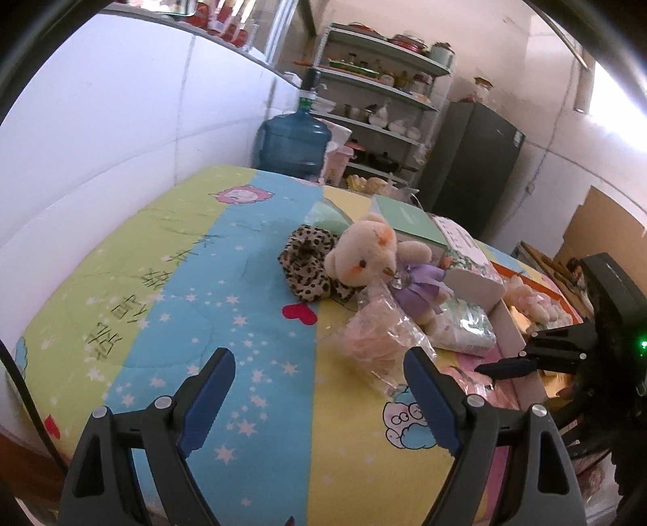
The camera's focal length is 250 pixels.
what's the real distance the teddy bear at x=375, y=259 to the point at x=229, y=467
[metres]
0.161
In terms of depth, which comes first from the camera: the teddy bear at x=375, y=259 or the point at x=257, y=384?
point at x=257, y=384
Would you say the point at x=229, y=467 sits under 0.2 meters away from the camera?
Yes.
